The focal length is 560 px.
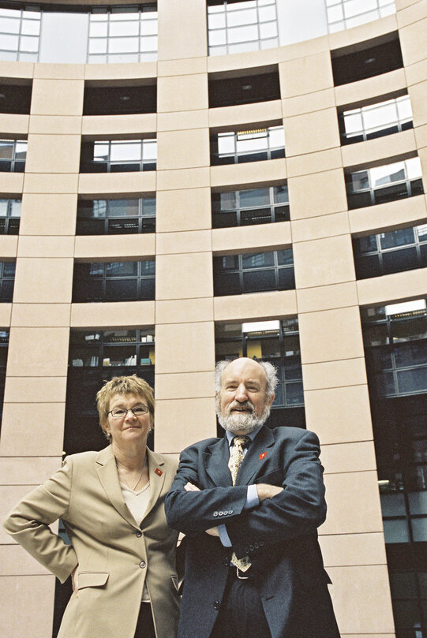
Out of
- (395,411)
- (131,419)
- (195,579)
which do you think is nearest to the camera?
(195,579)

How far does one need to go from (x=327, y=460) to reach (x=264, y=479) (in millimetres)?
11062

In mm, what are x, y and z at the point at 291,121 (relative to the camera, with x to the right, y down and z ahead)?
(2385, -6024, 17156)

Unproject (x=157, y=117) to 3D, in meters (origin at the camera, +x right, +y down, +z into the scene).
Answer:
(-1.77, -6.37, 17.72)

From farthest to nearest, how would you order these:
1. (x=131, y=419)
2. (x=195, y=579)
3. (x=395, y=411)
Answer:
(x=395, y=411) → (x=131, y=419) → (x=195, y=579)

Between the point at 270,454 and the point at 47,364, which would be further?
the point at 47,364

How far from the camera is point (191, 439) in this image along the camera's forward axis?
14531 mm

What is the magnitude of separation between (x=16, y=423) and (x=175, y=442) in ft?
13.8

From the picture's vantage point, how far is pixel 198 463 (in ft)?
12.5

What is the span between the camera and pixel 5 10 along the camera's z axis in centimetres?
1888

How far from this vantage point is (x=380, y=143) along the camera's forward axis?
1627 centimetres

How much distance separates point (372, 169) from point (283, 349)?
20.0ft

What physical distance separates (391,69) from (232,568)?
58.9 feet

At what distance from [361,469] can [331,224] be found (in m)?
6.71

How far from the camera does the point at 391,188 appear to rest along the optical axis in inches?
656

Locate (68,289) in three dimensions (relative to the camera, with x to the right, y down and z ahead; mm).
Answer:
(-4155, -858, 16078)

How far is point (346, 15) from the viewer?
17.8 metres

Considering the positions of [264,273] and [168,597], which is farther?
[264,273]

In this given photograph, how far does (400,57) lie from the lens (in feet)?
57.5

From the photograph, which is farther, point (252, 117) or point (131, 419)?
point (252, 117)

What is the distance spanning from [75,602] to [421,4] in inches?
713

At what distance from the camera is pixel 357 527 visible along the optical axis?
43.6 ft

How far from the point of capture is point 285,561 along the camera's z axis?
3240 millimetres
